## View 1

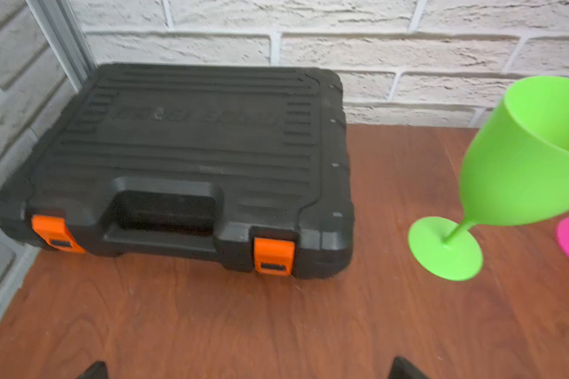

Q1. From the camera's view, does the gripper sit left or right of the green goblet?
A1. left

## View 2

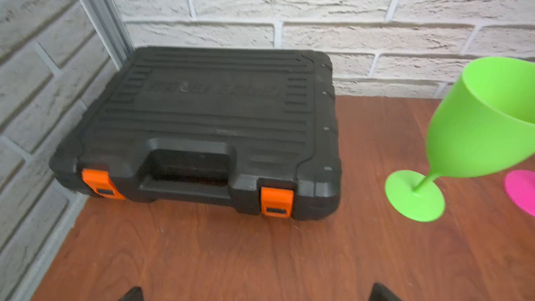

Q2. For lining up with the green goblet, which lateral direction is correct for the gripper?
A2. right

